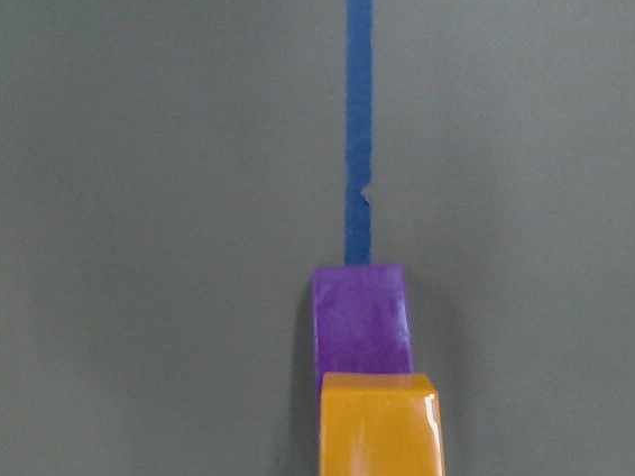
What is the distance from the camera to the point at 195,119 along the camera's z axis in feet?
0.67

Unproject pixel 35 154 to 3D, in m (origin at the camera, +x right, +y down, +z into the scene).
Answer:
(-0.111, -0.033, 0.207)

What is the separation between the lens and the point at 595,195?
19.3 cm

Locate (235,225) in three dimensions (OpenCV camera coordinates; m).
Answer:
(-0.032, -0.005, 0.202)

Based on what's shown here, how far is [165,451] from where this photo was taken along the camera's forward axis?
203 millimetres

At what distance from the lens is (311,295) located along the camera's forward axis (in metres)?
0.20

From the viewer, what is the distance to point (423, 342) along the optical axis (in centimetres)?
19.7

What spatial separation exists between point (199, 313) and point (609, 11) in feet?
0.64

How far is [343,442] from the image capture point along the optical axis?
0.14 meters

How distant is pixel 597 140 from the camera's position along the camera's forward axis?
0.19m

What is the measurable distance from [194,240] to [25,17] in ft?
0.36

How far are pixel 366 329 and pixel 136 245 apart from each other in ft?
0.31

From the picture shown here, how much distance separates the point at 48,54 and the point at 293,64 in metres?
0.10

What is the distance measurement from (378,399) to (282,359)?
6.9 centimetres

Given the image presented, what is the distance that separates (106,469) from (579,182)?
21.4cm

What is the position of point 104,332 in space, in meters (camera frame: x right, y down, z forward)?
(-0.083, 0.037, 0.205)

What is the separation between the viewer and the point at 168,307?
8.00 inches

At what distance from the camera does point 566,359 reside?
0.19 metres
